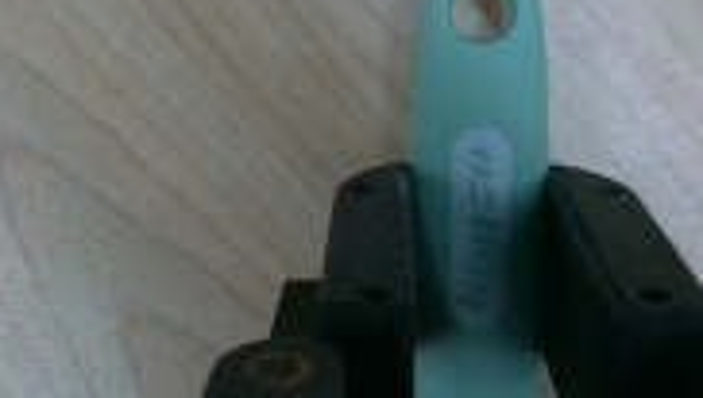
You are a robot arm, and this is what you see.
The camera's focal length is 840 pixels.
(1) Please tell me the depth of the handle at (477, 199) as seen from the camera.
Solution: 91 millimetres
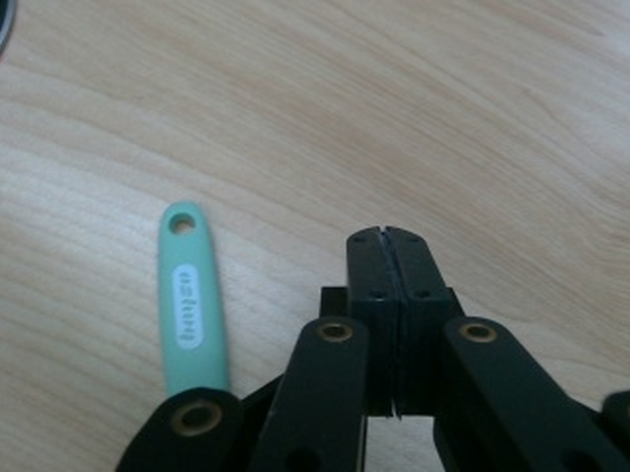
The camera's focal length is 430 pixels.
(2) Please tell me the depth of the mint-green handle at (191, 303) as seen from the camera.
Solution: 129 millimetres
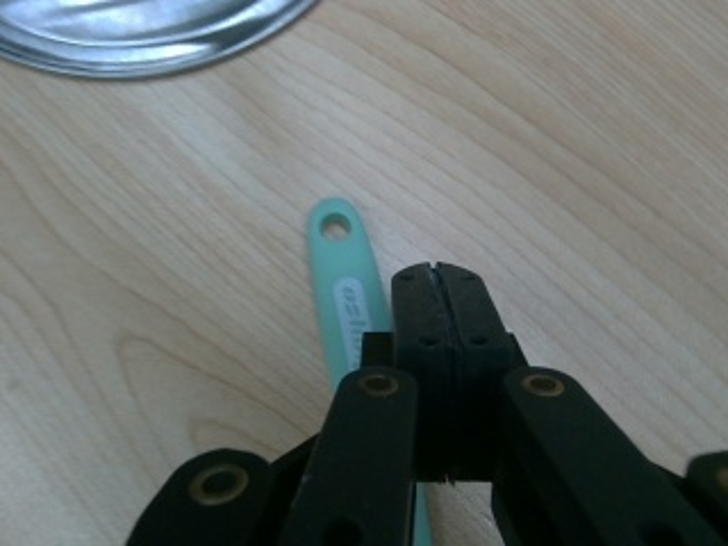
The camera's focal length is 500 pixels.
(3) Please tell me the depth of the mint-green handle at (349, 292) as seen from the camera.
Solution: 127 millimetres
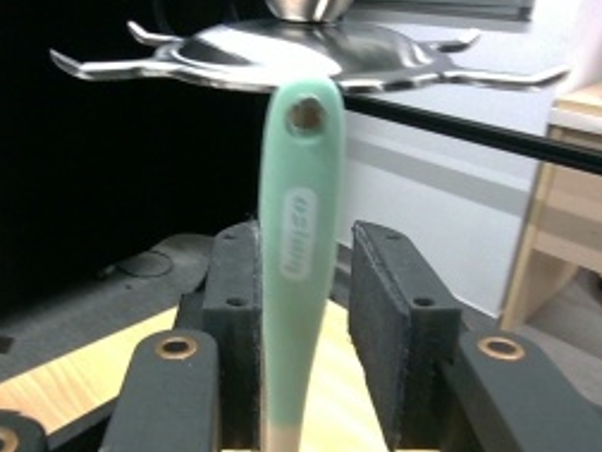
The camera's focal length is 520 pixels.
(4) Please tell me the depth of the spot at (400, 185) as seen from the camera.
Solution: 1754 millimetres
